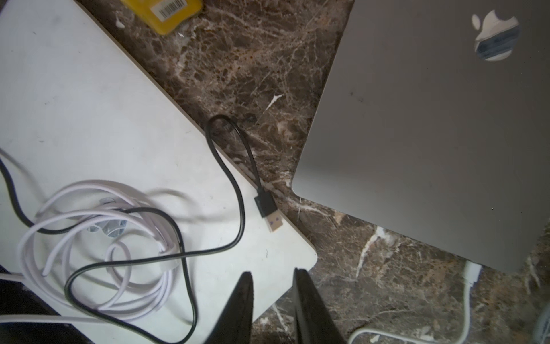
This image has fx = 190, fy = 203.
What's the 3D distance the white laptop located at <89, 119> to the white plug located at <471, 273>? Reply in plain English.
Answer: Just about 13.5 inches.
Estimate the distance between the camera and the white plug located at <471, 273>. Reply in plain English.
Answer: Close to 6.7 inches.
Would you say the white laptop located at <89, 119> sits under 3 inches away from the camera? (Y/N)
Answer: N
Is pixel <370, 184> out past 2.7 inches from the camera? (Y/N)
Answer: Y
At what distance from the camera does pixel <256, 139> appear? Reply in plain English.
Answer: Roughly 6.5 inches from the viewpoint.
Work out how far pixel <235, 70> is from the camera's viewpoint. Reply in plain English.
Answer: Looks like 6.2 inches.
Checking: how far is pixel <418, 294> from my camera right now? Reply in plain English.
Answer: I'd say 7.3 inches.
